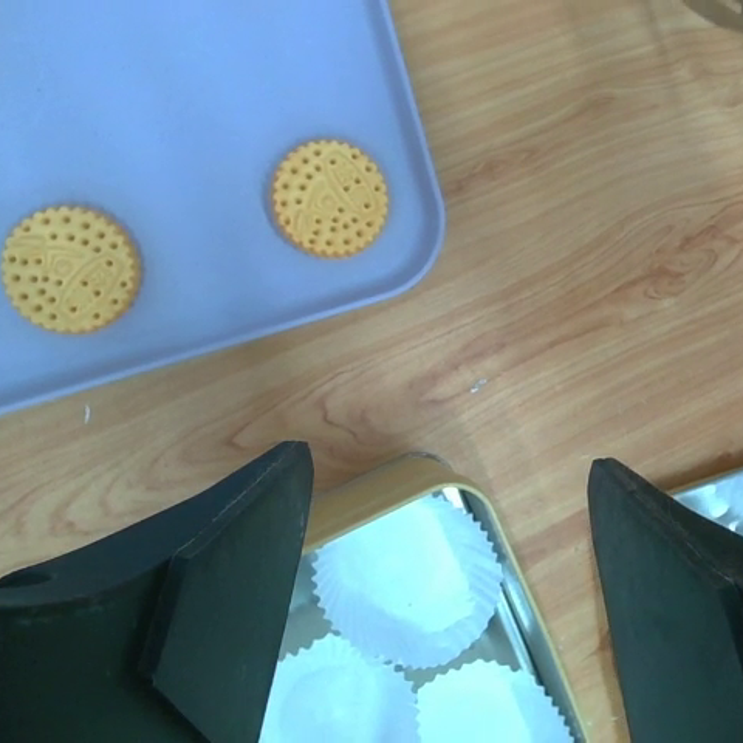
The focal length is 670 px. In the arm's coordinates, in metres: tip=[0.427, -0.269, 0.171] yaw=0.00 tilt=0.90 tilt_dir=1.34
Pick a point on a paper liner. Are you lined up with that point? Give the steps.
Paper liner: at (407, 571)
Going straight down, the gripper lands at: (353, 415)
Error right in the image ≈ 0.022 m
Error up in the image ≈ -0.066 m
Image right, in the arm's axes = (cos(yaw), sin(yaw)) = (cos(0.00), sin(0.00)) = (1.000, 0.000)
Image up, in the arm's axes = (-sin(yaw), cos(yaw)) = (0.000, 1.000)
Move = error right · image right + error up · image up = 0.022 · (1.000, 0.000) + (-0.066) · (0.000, 1.000) = (0.022, -0.066) m
Goal = tip + move = (0.427, -0.269) + (0.022, -0.066) = (0.449, -0.335) m
Distance to move = √(0.022² + (-0.066)²) = 0.070 m
Lined up (within 0.02 m)? 0.070 ≥ 0.02, so no
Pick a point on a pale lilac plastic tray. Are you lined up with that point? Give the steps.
Pale lilac plastic tray: at (130, 109)
Going straight down, the gripper lands at: (353, 415)
Error right in the image ≈ -0.092 m
Error up in the image ≈ 0.120 m
Image right, in the arm's axes = (cos(yaw), sin(yaw)) = (cos(0.00), sin(0.00)) = (1.000, 0.000)
Image up, in the arm's axes = (-sin(yaw), cos(yaw)) = (0.000, 1.000)
Move = error right · image right + error up · image up = -0.092 · (1.000, 0.000) + 0.120 · (0.000, 1.000) = (-0.092, 0.120) m
Goal = tip + move = (0.427, -0.269) + (-0.092, 0.120) = (0.335, -0.149) m
Distance to move = √((-0.092)² + 0.120²) = 0.151 m
Lined up (within 0.02 m)? 0.151 ≥ 0.02, so no
